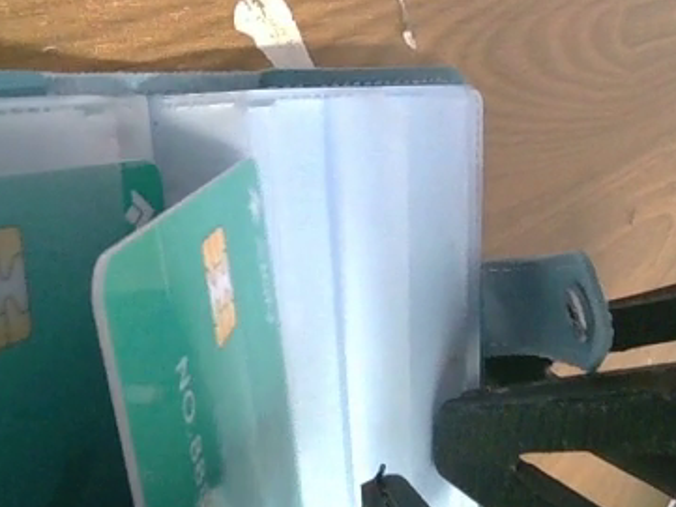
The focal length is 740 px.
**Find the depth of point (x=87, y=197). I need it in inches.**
2.9 inches

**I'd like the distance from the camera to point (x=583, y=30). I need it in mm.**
208 millimetres

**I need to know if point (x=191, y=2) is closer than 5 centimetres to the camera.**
no

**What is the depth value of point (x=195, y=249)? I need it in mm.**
72 millimetres

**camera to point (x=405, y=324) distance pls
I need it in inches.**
5.0 inches

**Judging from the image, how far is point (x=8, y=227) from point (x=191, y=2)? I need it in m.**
0.049 metres

